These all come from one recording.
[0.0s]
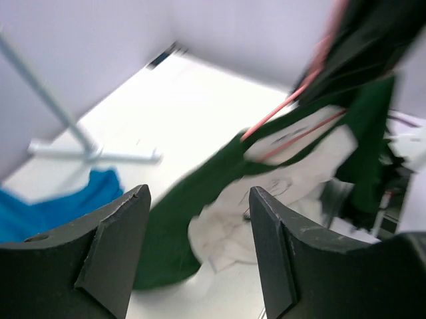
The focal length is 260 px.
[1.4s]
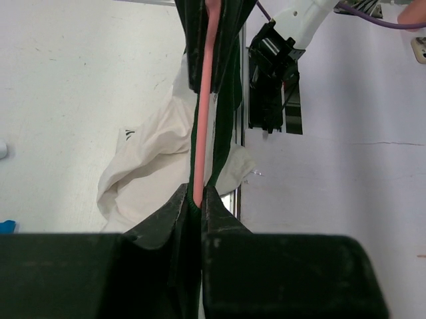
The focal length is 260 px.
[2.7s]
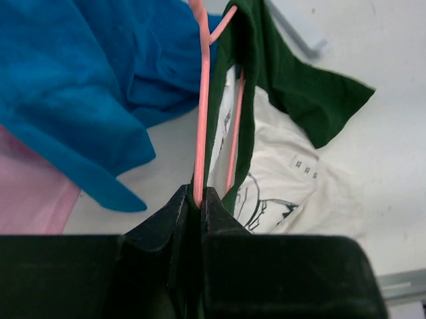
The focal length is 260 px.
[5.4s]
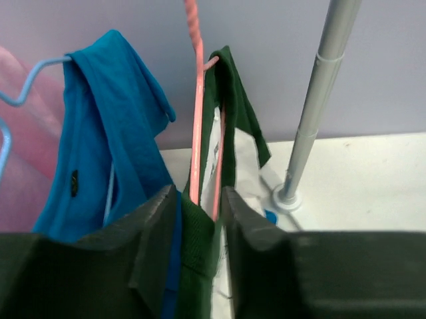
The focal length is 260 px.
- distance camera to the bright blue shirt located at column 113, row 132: 0.240 metres
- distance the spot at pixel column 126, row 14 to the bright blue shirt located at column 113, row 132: 0.223 metres
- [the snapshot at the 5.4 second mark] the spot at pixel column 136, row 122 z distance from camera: 0.269 metres
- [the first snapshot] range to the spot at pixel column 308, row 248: 0.061 metres
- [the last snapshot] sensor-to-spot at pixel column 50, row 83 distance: 0.373 metres
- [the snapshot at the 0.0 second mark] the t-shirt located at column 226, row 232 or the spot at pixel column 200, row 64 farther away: the spot at pixel column 200, row 64
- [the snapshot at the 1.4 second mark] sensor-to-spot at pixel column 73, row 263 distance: 0.033 metres
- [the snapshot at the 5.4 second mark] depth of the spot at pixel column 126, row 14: 0.366 metres
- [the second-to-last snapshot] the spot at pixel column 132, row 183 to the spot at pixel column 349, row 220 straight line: 0.379 metres
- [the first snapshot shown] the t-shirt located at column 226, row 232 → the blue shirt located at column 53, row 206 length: 0.416 metres
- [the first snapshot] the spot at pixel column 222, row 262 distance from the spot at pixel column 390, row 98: 0.415 metres
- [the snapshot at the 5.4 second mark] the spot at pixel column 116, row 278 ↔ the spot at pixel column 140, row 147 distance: 0.226 metres
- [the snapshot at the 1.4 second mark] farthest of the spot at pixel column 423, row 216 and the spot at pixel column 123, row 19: the spot at pixel column 123, row 19
